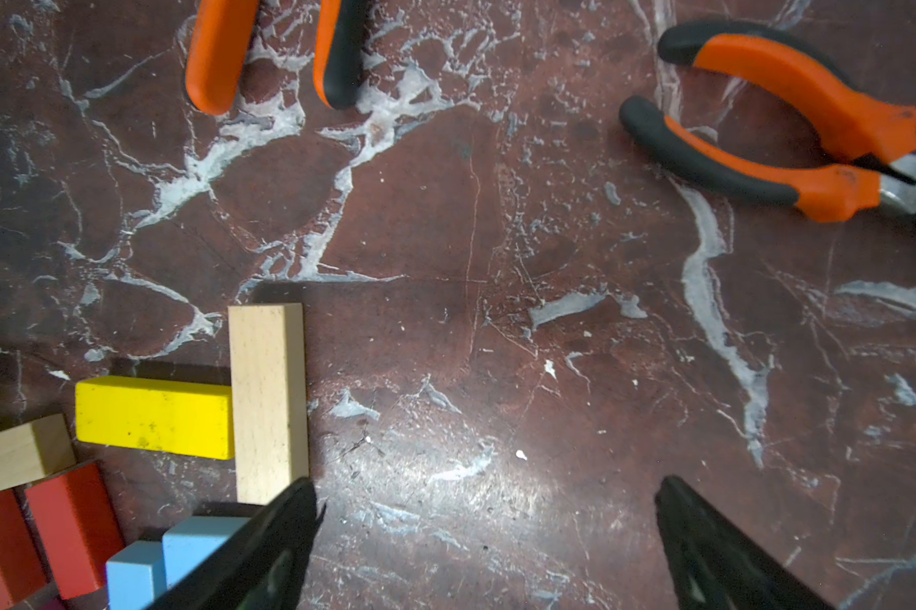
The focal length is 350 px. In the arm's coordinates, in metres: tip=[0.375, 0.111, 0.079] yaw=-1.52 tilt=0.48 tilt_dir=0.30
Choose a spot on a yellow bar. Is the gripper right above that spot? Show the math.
Yellow bar: at (131, 412)
Where the gripper would land: (505, 414)
Offset right in the image ≈ -0.189 m
Offset up in the image ≈ -0.004 m
Image right, in the arm's axes = (cos(yaw), sin(yaw)) = (cos(-1.52), sin(-1.52)) = (0.051, -0.999)
Image up, in the arm's axes = (-sin(yaw), cos(yaw)) = (0.999, 0.051)
Move = offset right × image right + offset up × image up = -0.189 × (0.051, -0.999) + (-0.004) × (0.999, 0.051) = (-0.014, 0.189) m
Goal = tip + move = (0.375, 0.111) + (-0.014, 0.189) = (0.361, 0.300) m
Length of the move = √((-0.014)² + 0.189²) = 0.190 m
Lined up (within 0.02 m)? 0.190 ≥ 0.02, so no
